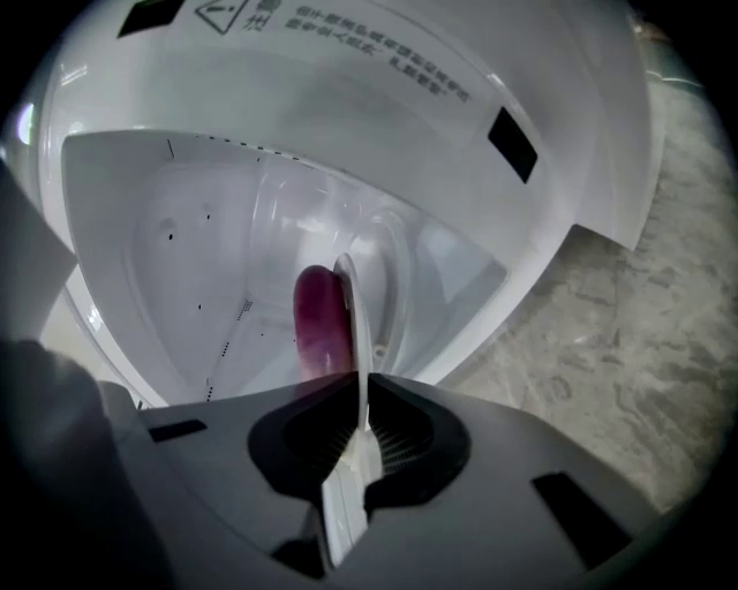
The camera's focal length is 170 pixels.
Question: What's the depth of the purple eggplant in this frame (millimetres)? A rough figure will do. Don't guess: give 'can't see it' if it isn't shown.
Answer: 121

